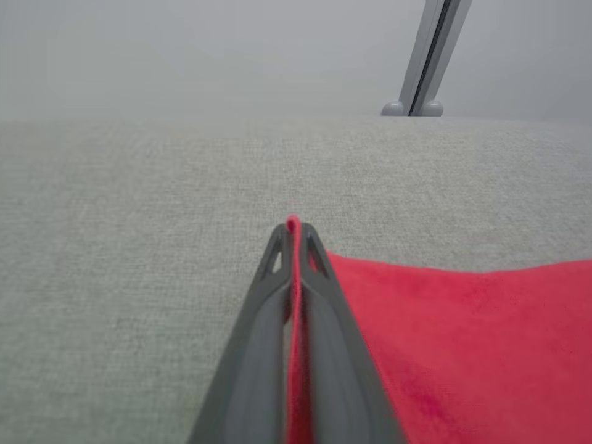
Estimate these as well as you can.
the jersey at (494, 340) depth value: 11.6 centimeters
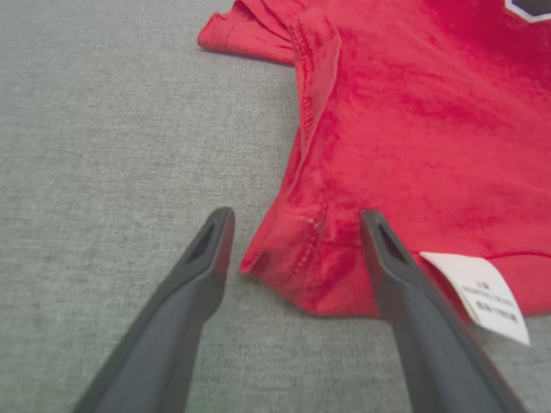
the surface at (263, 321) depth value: 10.3 centimeters
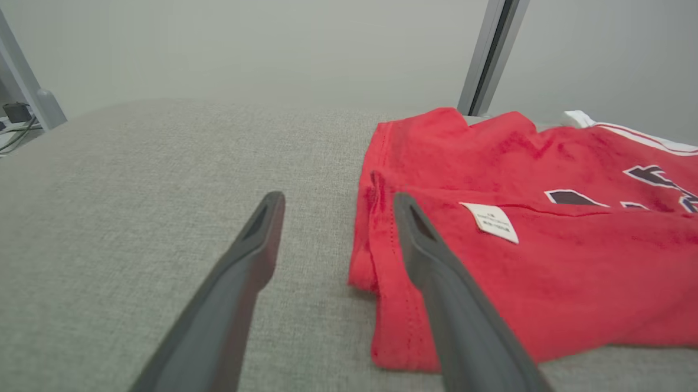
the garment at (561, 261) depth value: 15.7 centimeters
